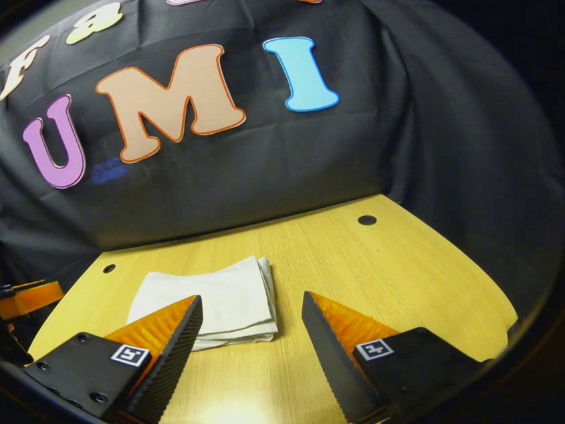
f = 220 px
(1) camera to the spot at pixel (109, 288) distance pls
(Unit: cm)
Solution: 46.1 centimetres
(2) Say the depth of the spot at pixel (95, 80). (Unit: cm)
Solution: 32.9 centimetres
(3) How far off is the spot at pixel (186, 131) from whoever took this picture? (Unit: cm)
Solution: 50.6 centimetres
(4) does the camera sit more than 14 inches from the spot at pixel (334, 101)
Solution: yes
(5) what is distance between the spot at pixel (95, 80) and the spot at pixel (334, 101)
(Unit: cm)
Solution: 75.5 centimetres
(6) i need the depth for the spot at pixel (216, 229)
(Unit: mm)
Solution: 679 millimetres
